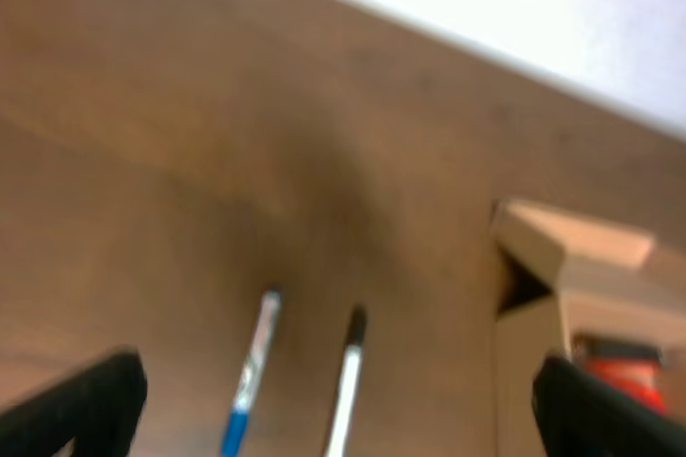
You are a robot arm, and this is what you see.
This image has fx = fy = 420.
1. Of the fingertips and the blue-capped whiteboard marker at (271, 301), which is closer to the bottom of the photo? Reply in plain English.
The fingertips are closer to the bottom edge than the blue-capped whiteboard marker at (271, 301).
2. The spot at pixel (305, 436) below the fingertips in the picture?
Yes.
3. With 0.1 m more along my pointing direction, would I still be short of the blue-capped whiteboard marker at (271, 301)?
yes
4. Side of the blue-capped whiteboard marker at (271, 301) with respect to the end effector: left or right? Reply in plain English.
Relative to my fingers, the blue-capped whiteboard marker at (271, 301) is on my left.
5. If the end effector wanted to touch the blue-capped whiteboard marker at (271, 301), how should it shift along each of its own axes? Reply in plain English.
The TCP reaches the blue-capped whiteboard marker at (271, 301) after a tool-frame translation of 0.057 m left, 0.153 m down and 0.235 m forward.
